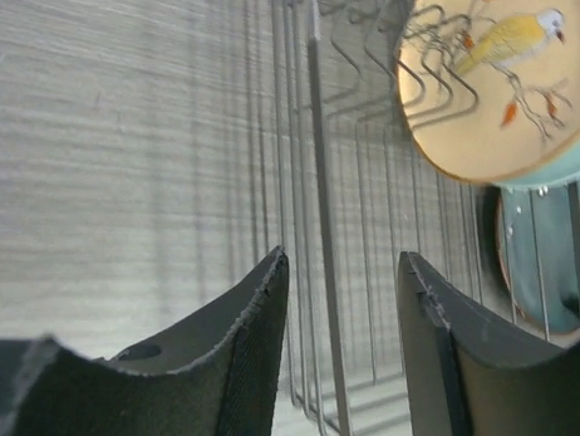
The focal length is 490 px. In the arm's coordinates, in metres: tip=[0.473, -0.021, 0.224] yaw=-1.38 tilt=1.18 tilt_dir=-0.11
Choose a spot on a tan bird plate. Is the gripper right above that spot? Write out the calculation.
Tan bird plate: pixel (511, 53)
Spot straight below the gripper: (160, 280)
Gap right in the image ≈ 0.208 m
Gap up in the image ≈ 0.169 m
Image right, in the arm's axes = (cos(yaw), sin(yaw)) = (cos(-1.38), sin(-1.38)) = (0.190, -0.982)
Image up, in the arm's axes = (-sin(yaw), cos(yaw)) = (0.982, 0.190)
Move = gap right · image right + gap up · image up = 0.208 · (0.190, -0.982) + 0.169 · (0.982, 0.190) = (0.205, -0.172) m
Goal = tip + move = (0.473, -0.021) + (0.205, -0.172) = (0.678, -0.193) m
Distance to move = √(0.205² + (-0.172)²) = 0.268 m
Lined up (within 0.02 m)? 0.268 ≥ 0.02, so no
